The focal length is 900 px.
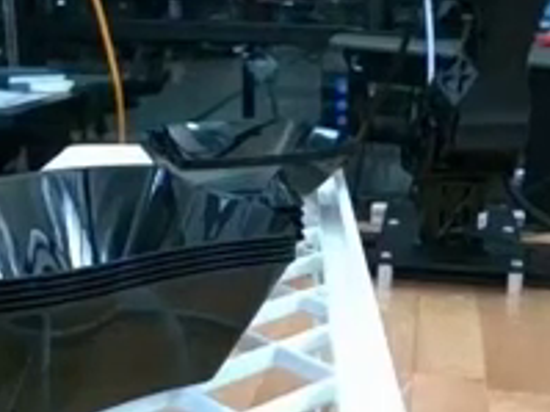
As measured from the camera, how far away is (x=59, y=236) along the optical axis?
24.7 cm

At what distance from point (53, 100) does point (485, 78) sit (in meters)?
1.781

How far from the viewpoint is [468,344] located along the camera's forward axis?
61.9cm

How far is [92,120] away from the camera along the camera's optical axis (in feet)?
8.210

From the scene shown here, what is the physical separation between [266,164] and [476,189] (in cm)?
41.8

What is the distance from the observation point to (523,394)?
0.540 m

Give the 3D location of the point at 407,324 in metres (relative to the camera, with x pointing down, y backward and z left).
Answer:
(0.088, -0.652, -0.098)

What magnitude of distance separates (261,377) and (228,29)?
127.34 inches

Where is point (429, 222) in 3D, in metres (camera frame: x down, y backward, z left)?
(0.015, -0.756, -0.131)

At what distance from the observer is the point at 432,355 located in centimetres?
59.6

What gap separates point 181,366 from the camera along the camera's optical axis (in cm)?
20.4

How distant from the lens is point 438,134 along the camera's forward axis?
0.711 m

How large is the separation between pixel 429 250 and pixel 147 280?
59.9 centimetres

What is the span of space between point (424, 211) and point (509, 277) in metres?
0.091

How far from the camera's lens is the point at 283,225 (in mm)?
206

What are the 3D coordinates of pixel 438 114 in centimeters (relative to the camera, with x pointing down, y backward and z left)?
(-7.0, -71.1, -12.8)

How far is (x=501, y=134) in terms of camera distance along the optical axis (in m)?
0.699

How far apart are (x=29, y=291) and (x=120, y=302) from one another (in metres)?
0.021
